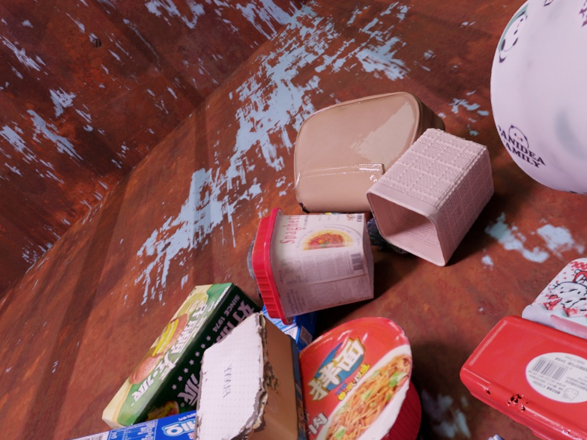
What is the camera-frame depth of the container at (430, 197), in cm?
73.7
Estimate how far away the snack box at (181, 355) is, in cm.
95.5
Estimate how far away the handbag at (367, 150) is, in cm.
86.2
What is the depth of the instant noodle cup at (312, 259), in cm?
80.0
